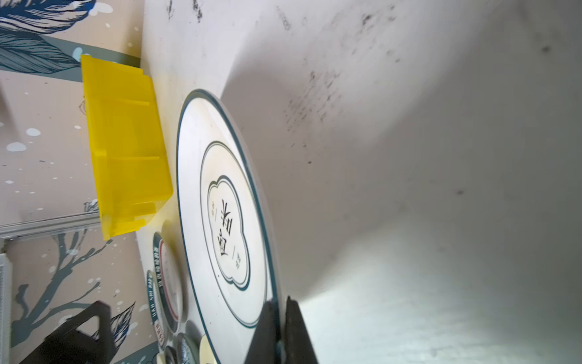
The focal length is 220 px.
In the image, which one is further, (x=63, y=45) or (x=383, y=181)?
(x=63, y=45)

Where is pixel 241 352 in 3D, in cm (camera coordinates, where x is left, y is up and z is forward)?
(3.5, -11.3, 15.4)

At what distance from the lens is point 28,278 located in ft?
2.118

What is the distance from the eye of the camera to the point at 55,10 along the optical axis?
36.3 cm

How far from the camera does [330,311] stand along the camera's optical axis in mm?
140

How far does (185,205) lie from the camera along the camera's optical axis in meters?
0.228

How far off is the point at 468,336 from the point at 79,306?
3.288ft

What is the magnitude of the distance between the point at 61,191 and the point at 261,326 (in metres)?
0.917

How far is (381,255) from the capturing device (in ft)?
0.366

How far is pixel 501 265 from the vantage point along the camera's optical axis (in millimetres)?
80

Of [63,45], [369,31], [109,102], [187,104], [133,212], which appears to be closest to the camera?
[369,31]

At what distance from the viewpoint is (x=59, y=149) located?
55.4 cm

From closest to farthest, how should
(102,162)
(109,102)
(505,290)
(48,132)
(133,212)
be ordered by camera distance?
(505,290)
(102,162)
(109,102)
(133,212)
(48,132)

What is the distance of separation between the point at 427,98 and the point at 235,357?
0.613 ft

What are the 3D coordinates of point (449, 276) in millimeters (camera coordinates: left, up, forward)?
(-63, -35, 91)

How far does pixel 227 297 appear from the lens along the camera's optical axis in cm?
18.0

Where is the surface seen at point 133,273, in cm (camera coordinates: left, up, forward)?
(58.5, -31.7, 79.4)

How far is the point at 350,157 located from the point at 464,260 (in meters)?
0.062

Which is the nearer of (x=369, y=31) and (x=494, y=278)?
(x=494, y=278)

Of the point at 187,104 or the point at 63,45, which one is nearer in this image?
the point at 187,104

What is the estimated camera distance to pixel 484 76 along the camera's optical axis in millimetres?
79

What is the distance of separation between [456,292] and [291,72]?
0.136 meters

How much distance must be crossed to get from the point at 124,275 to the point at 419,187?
100.0cm
